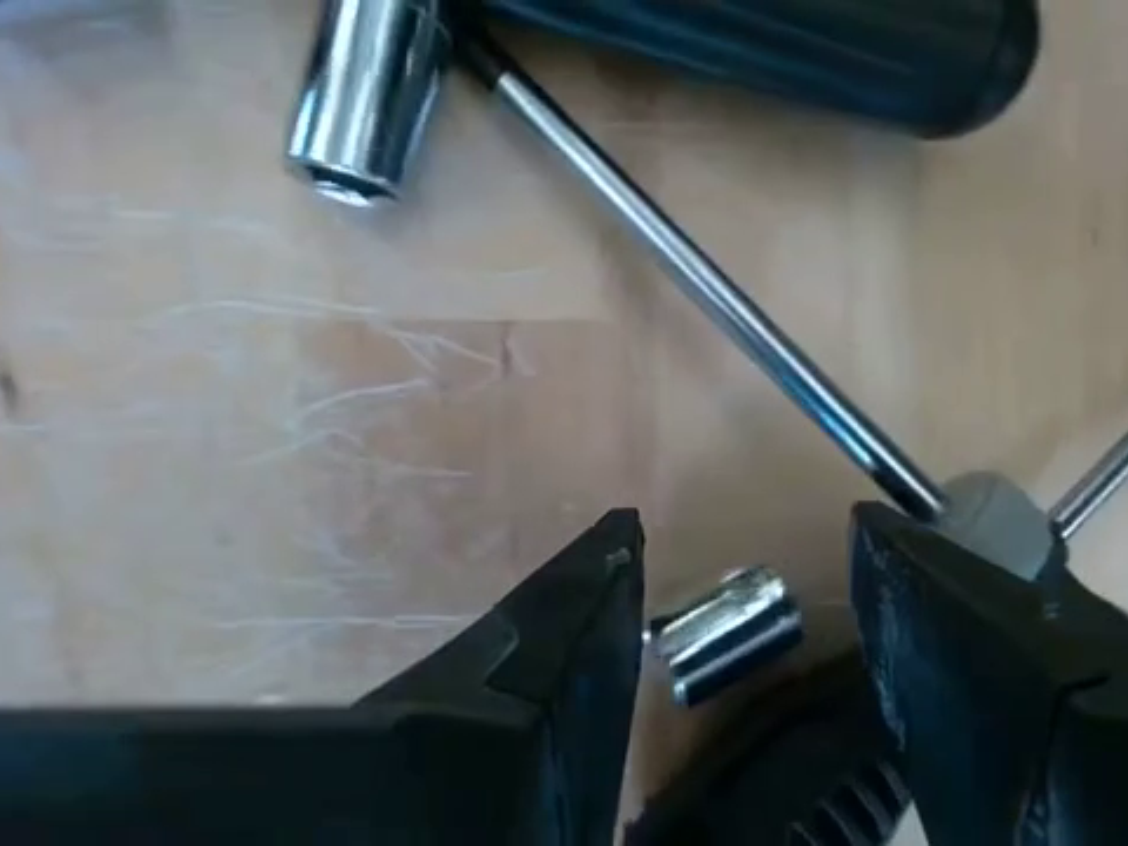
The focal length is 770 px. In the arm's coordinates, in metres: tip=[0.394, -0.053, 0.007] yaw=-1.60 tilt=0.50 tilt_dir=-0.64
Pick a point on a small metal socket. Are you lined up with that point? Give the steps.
Small metal socket: at (379, 57)
Spot straight below the gripper: (703, 541)
Error right in the image ≈ -0.049 m
Error up in the image ≈ 0.063 m
Image right, in the arm's axes = (cos(yaw), sin(yaw)) = (cos(-1.60), sin(-1.60)) = (-0.029, -1.000)
Image up, in the arm's axes = (-sin(yaw), cos(yaw)) = (1.000, -0.029)
Move = error right × image right + error up × image up = -0.049 × (-0.029, -1.000) + 0.063 × (1.000, -0.029) = (0.064, 0.047) m
Goal = tip + move = (0.394, -0.053) + (0.064, 0.047) = (0.458, -0.006) m
Distance to move = √(0.064² + 0.047²) = 0.079 m
Lined up (within 0.02 m)? 0.079 ≥ 0.02, so no
